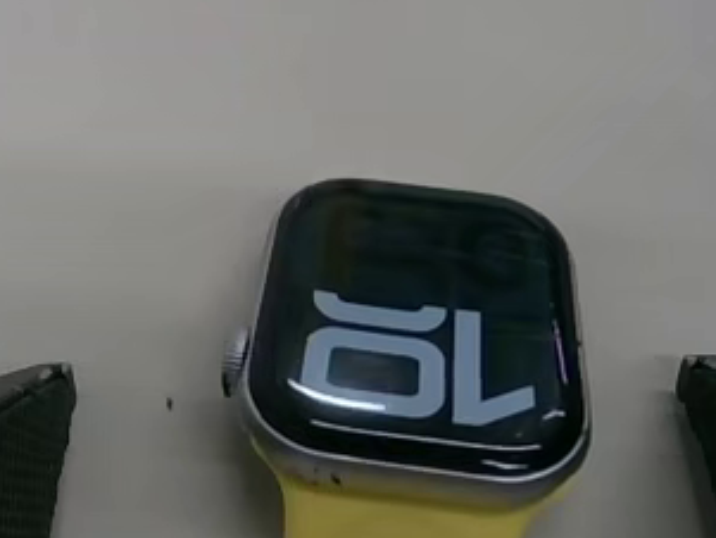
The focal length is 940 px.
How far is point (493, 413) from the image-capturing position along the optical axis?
9.9cm

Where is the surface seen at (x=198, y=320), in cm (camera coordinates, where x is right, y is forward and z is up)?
(-2.1, 12.3, -0.7)

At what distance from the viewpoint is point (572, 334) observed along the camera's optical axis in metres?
0.107

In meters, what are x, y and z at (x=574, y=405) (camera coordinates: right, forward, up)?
(0.023, 0.101, -0.015)

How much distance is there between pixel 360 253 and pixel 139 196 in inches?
1.54

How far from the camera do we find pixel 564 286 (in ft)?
0.364

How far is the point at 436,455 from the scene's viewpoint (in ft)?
0.317

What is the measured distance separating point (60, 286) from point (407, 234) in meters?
0.047

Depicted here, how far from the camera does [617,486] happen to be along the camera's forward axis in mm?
112

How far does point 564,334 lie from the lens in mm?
106

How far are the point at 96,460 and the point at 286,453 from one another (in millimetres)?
28

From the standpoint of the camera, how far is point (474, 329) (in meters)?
0.105

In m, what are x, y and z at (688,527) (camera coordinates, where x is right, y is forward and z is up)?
(0.038, 0.109, -0.030)

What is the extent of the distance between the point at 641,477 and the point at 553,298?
2.4cm

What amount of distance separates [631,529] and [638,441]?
1.1 centimetres

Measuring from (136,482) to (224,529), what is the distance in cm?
1.2

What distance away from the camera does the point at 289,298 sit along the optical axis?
0.107 m

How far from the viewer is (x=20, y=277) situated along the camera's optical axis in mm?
125
